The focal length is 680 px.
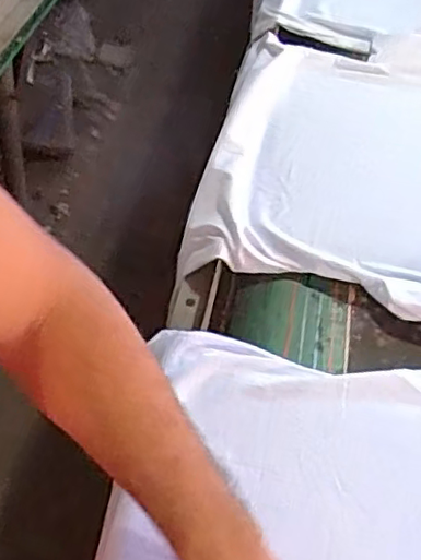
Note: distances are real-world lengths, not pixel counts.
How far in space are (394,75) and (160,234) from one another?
1144 mm

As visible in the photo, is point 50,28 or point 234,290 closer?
point 234,290

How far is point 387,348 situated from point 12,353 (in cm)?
41.3

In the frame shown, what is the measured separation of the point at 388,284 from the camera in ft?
2.486

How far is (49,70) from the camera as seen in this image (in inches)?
87.94

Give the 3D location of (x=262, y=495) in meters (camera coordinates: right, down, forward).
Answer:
(0.043, 0.175, 0.589)

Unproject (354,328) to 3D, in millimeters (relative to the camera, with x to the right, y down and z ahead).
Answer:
(155, 50, 744)

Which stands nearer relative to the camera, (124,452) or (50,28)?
(124,452)

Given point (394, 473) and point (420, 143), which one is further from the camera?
point (420, 143)

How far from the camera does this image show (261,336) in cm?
72.3

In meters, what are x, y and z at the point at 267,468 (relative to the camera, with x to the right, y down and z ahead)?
(0.048, 0.158, 0.601)

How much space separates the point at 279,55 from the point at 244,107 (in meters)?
0.129

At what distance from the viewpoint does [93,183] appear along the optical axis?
6.980 ft

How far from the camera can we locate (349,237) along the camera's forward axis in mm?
812

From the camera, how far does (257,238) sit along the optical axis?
77.7 cm

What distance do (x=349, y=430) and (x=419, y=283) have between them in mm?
217

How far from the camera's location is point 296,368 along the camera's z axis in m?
0.668

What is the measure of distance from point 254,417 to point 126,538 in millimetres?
148

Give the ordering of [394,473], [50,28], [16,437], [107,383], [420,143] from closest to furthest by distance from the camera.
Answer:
[107,383], [394,473], [420,143], [16,437], [50,28]

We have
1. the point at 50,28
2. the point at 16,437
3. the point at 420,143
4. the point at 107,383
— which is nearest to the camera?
the point at 107,383

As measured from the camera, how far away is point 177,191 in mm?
2139

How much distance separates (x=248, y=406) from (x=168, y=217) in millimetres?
1494

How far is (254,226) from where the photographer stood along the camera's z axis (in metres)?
0.788
